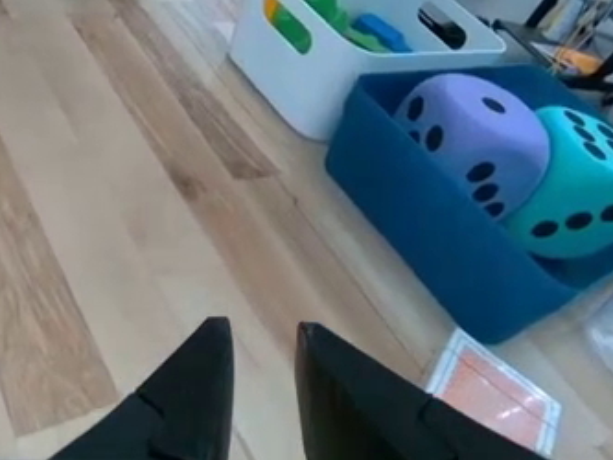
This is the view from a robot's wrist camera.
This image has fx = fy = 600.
The distance from point (354,6) to the blue bin @ (457,223) is 29 centimetres.
The distance from point (203,374) to point (567,155) is 39 centimetres.
The distance from point (470,448) to point (227,89) is 42 centimetres.
The distance from point (575,4) to point (389,431) is 440 centimetres.
